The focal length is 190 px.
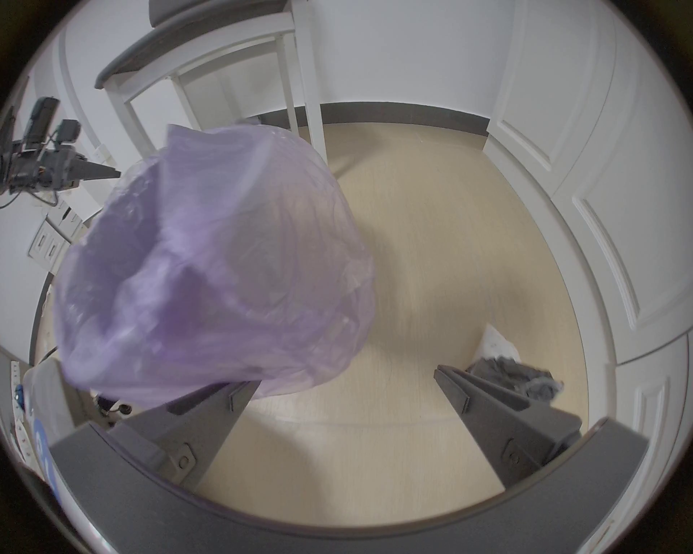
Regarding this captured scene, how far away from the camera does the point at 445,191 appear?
1.380 ft

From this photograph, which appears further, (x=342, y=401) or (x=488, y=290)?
(x=488, y=290)

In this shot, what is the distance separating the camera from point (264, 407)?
224 mm

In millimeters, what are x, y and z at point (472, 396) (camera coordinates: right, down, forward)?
(53, 50, 60)

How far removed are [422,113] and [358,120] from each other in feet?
0.920

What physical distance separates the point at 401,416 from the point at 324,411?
0.345 feet

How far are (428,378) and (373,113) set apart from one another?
93.4cm

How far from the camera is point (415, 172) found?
0.463 m

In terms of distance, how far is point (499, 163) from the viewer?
46.8cm

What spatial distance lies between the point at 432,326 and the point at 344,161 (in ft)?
1.657

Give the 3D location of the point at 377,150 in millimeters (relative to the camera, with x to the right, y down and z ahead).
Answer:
(104, -411, 532)

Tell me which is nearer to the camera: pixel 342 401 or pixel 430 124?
pixel 342 401

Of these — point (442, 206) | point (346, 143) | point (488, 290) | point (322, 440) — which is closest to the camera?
point (322, 440)

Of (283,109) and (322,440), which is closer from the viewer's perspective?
(322,440)

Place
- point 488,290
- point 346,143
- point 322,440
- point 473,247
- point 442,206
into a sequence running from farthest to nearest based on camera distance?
point 346,143 → point 442,206 → point 473,247 → point 488,290 → point 322,440

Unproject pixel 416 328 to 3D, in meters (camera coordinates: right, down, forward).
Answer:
(0.108, 0.079, 0.270)

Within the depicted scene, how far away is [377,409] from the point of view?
219 mm

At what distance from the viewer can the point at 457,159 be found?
19.81 inches

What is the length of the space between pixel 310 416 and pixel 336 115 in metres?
0.985

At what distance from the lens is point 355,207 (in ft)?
1.325

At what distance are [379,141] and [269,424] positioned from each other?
80.9cm

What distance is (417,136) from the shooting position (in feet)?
1.949

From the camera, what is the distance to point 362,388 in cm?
23.5
